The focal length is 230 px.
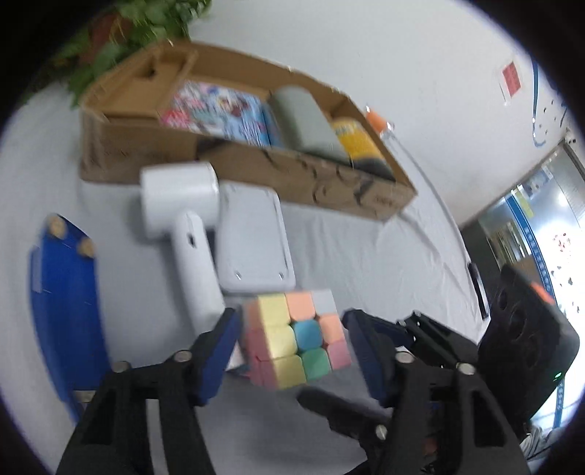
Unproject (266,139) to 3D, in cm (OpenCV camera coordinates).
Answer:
(-3.2, -13.7, 24.9)

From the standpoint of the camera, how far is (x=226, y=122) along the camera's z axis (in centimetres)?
22.9

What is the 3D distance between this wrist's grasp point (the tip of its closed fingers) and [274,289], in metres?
0.053

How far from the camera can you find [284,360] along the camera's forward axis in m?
0.118

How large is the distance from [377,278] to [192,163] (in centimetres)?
25.8

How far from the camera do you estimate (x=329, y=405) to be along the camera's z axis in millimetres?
98

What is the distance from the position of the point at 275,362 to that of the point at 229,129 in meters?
0.239

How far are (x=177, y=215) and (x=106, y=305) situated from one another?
0.091 m

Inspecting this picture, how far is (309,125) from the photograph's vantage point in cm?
22.7

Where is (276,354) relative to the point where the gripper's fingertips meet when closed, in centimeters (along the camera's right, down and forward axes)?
(-0.9, 2.3, -1.3)

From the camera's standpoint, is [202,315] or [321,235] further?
[321,235]

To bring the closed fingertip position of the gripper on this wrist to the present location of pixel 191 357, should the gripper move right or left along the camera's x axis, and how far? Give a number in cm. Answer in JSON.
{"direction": "left", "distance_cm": 3.9}

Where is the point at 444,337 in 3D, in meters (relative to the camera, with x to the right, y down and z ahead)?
(0.126, 0.071, 0.146)

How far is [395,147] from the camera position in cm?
69.1

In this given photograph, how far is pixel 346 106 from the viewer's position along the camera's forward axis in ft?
1.518

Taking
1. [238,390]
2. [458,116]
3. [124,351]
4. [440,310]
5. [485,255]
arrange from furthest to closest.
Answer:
1. [485,255]
2. [458,116]
3. [440,310]
4. [238,390]
5. [124,351]

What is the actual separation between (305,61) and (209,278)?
657mm

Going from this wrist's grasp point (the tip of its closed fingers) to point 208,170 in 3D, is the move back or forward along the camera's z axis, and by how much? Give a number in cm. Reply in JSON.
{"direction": "forward", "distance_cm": 2.9}

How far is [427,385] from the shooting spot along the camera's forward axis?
0.200ft

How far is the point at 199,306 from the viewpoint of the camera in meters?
0.133

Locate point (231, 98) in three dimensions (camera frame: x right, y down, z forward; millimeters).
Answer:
(-88, -223, 264)

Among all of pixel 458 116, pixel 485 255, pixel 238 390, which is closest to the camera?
pixel 238 390

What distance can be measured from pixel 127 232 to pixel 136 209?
2.5 cm

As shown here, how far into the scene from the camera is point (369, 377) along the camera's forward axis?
0.084 metres

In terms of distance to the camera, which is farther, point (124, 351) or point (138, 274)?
point (138, 274)

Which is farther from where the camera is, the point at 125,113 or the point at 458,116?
the point at 458,116

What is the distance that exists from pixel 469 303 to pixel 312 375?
540 mm
